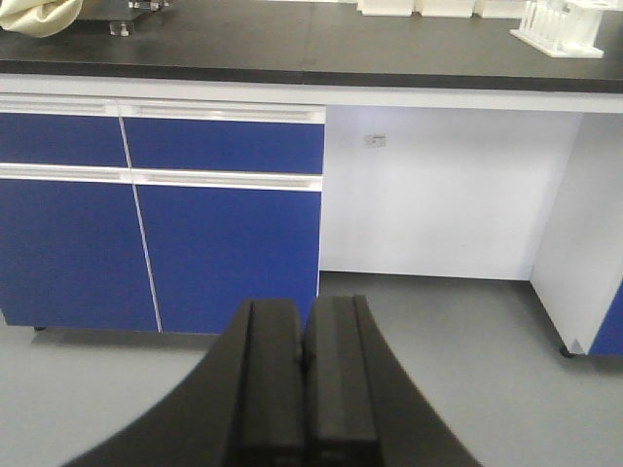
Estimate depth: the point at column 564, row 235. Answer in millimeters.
The depth is 1284 mm.
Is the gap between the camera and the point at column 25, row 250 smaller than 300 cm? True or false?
True.
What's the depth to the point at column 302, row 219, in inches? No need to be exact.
It's about 40 in away.
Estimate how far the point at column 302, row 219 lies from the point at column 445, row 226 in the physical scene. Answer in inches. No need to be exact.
Best guess: 23 in.
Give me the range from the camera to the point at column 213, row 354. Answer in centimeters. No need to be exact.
Its depth is about 9 cm.
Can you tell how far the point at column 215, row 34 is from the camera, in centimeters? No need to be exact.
Estimated at 104 cm.
